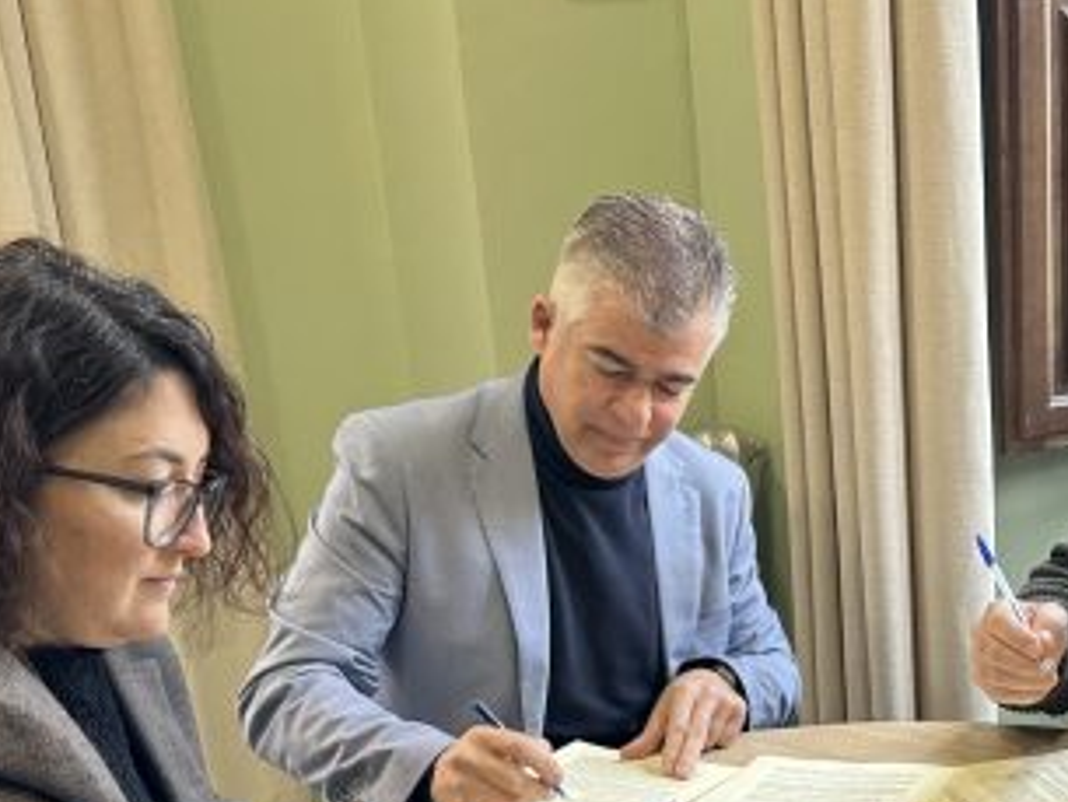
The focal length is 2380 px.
I'd like the distance from the camera to the man in gray blazer at x=534, y=562. 226 cm
Depth estimate for the man's light gray suit jacket at x=477, y=600, please. 225 cm
How far from the man's light gray suit jacket at x=477, y=600 is the man in gray blazer at x=534, y=562? 6 cm
